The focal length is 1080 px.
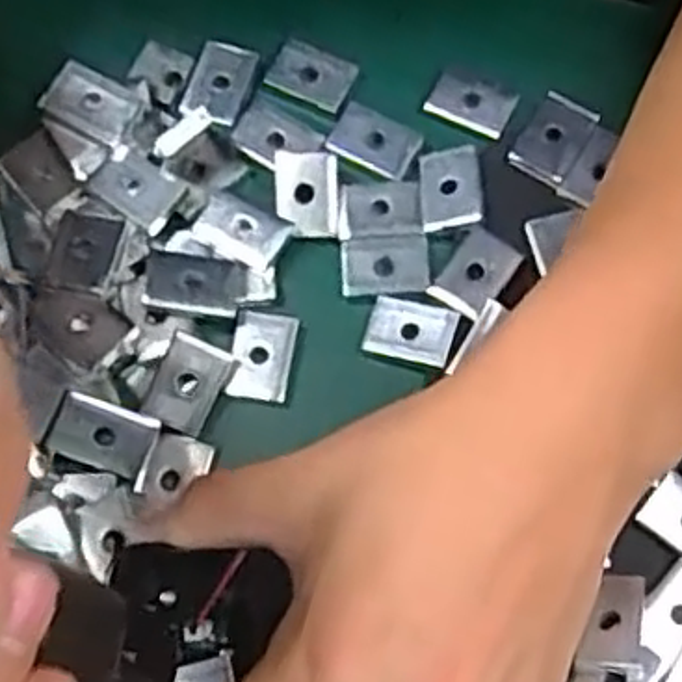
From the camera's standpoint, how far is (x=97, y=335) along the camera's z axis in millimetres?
338

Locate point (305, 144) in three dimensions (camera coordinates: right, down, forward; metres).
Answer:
(-0.011, -0.065, 0.367)

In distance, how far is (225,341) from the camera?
13.81 inches

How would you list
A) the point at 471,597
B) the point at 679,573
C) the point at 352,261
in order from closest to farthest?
the point at 471,597, the point at 679,573, the point at 352,261

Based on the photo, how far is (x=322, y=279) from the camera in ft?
1.164

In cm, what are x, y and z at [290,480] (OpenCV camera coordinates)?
(-1.3, 3.6, 27.8)

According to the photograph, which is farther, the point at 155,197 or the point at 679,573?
the point at 155,197

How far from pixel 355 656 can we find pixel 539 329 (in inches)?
3.55

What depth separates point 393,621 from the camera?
0.237 meters

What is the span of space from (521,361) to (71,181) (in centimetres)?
17.7

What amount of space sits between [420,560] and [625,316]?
0.076m

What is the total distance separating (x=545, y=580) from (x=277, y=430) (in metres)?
0.115

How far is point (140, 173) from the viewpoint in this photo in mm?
357

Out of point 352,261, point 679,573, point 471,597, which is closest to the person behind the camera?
point 471,597

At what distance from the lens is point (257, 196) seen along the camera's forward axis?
36.9 centimetres

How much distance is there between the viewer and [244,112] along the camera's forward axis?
1.225 ft

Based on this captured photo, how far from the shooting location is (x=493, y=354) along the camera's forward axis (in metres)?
0.266

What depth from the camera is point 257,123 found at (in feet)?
1.218

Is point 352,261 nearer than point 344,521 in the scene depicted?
No

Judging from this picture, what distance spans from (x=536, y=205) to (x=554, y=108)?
0.116 feet

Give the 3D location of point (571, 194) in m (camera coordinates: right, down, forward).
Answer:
(0.075, -0.048, 0.351)

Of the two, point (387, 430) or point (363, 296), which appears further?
point (363, 296)

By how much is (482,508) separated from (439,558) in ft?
0.050
